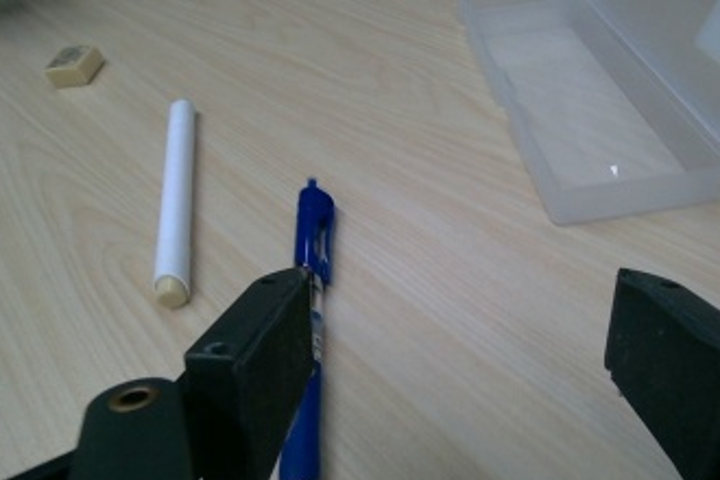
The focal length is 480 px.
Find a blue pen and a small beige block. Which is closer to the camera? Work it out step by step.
Blue pen: at (317, 204), depth ≈ 20.2 cm
Small beige block: at (73, 68), depth ≈ 30.3 cm
Compare the depths: 20.2 < 30.3
Answer: blue pen
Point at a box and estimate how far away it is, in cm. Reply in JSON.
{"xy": [651, 88], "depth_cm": 23.9}
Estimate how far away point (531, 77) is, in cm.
27.4
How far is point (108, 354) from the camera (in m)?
0.173
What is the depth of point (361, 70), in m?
0.294
